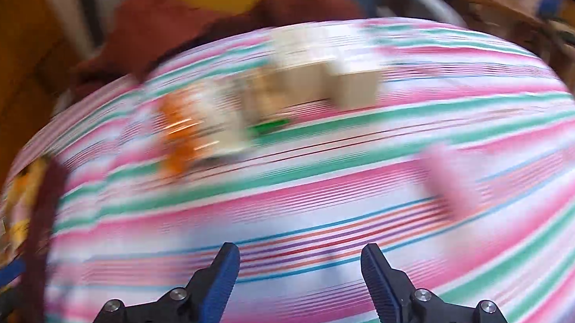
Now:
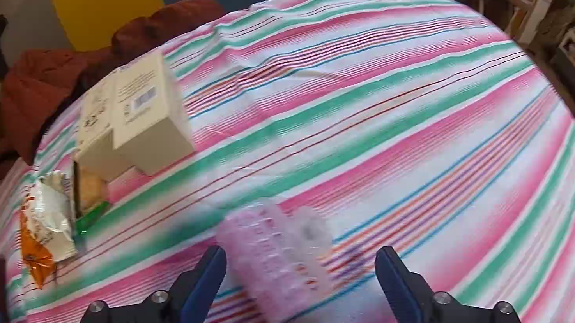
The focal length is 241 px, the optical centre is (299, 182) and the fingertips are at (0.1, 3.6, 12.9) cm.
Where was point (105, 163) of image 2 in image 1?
[305, 86]
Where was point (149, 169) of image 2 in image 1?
[343, 105]
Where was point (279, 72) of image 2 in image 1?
[430, 74]
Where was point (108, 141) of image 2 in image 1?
[317, 69]
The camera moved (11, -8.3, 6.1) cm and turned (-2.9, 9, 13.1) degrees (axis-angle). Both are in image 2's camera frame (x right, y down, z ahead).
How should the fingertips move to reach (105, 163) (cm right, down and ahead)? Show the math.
Same point in image 1: (305, 86)
Lens distortion: too large to triangulate
Estimated depth ≈ 15.6 cm
Right of the camera ≈ -16.7 cm
Down from the camera ≈ -1.7 cm
From the fingertips = (right, down, depth) − fingertips = (-16.7, -1.7, 15.6) − (0.1, 3.6, 12.9) = (-16.8, -5.3, 2.7) cm
Would closing now pinch that exact spot? no
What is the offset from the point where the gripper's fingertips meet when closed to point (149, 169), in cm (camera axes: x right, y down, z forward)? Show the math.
Same point in image 1: (343, 105)
Lens distortion: too large to triangulate
Estimated depth ≈ 16.9 cm
Right of the camera ≈ -12.2 cm
Down from the camera ≈ -1.1 cm
From the fingertips = (right, down, depth) − fingertips = (-12.2, -1.1, 16.9) − (0.1, 3.6, 12.9) = (-12.3, -4.7, 4.0) cm
Would closing now pinch that exact spot? no
